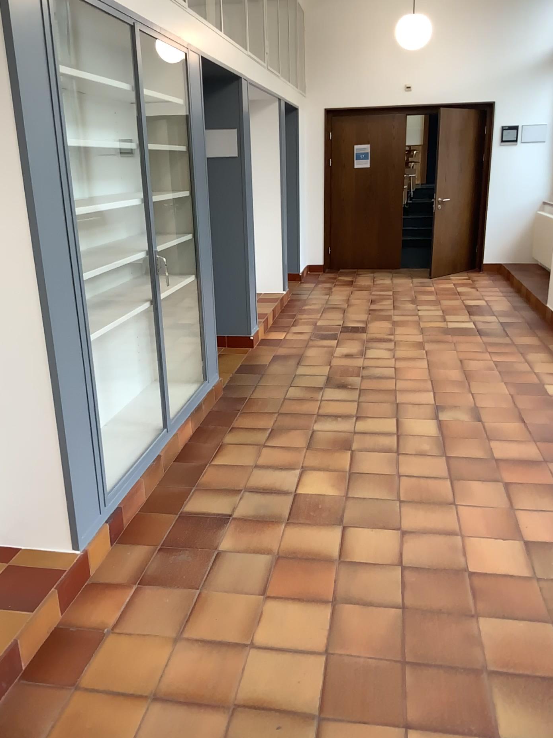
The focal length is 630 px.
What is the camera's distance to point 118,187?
11.0 feet

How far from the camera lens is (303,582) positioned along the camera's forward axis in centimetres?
241

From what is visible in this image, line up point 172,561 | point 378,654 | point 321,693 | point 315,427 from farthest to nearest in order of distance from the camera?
point 315,427 → point 172,561 → point 378,654 → point 321,693

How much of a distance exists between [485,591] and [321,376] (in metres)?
2.53

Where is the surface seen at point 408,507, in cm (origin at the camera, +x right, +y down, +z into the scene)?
(60, 63, 292)

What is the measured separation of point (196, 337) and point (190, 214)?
0.80m

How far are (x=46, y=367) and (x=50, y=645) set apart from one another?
36.8 inches

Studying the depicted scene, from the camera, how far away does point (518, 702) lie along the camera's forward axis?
1879mm

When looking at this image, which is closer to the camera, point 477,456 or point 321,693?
point 321,693

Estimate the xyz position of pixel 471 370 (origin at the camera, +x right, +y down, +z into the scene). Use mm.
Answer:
(1458, 9, 4760)

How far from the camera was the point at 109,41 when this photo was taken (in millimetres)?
3176

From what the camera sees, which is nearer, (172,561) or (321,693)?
(321,693)

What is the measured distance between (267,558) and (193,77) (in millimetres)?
2640

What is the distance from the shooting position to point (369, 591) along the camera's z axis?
2356mm

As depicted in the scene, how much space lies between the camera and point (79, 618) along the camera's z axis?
2249mm

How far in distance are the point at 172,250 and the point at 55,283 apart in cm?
137

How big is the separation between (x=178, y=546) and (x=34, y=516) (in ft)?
1.92

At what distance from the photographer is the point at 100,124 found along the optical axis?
3.30 meters

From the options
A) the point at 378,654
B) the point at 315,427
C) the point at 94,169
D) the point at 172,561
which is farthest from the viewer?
the point at 315,427

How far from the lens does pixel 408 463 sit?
3.35 meters

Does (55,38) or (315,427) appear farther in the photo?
(315,427)

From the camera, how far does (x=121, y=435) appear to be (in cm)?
325

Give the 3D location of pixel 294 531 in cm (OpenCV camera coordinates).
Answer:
(8, 70, 275)
